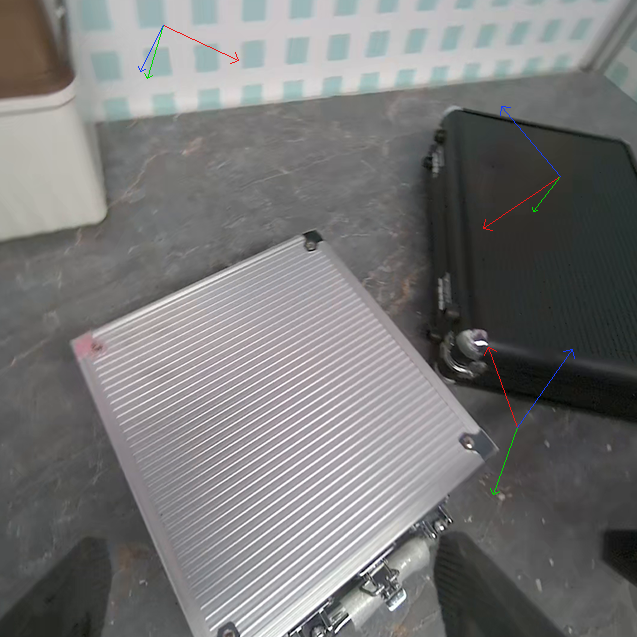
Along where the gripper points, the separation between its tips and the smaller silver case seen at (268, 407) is 14.3 cm.
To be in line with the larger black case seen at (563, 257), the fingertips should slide 24.7 cm right.
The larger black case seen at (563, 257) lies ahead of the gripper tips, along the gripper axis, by 26.8 cm.
